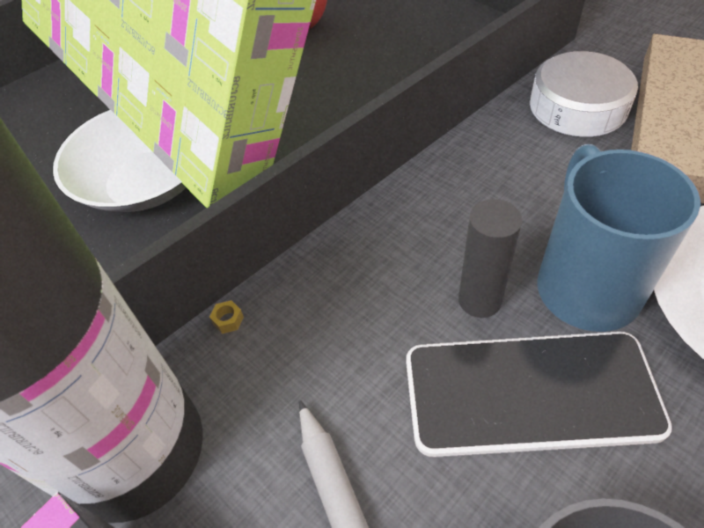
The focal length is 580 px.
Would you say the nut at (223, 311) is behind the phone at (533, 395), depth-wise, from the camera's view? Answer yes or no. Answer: Yes.
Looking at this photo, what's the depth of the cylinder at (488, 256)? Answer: About 13.7 in.
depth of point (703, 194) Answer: About 17.4 in.
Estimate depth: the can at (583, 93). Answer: About 19.2 in.
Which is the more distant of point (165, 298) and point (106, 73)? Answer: Point (106, 73).
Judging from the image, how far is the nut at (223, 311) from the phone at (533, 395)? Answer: About 8.5 in.
